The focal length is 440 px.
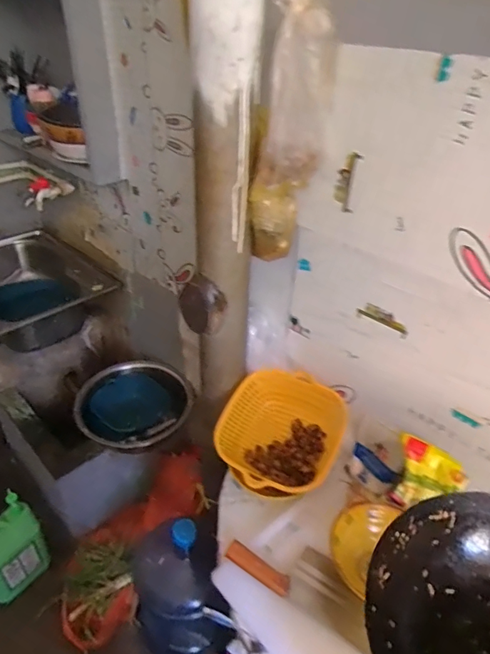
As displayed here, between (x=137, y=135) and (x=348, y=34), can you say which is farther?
(x=137, y=135)

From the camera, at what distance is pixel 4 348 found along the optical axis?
150.6cm

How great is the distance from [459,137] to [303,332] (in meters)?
0.490

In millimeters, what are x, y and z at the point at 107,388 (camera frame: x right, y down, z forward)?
(-455, 202, 1466)

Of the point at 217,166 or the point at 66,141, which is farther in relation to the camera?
the point at 66,141

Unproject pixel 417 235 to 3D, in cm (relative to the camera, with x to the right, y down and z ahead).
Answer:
(27.1, -14.6, 70.5)

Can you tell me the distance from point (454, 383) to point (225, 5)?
0.671 meters

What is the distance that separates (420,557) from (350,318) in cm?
42.1

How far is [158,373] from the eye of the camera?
1.517 metres

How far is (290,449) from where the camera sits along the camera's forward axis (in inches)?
37.13

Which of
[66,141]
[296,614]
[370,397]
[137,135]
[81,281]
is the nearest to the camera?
[296,614]

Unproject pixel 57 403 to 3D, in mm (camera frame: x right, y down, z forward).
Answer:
(-765, 310, 1804)

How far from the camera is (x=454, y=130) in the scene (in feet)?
1.991

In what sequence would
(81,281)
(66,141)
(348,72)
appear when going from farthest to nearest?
(81,281)
(66,141)
(348,72)

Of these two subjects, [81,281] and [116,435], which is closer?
[116,435]

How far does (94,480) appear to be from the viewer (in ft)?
4.859

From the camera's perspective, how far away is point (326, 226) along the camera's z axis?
81.0 centimetres

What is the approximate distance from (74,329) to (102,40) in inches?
37.21

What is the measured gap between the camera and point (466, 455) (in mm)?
802

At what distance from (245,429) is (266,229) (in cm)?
44.3

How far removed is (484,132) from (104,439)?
1.185 meters

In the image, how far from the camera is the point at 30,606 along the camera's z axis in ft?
4.406

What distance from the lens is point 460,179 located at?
627mm
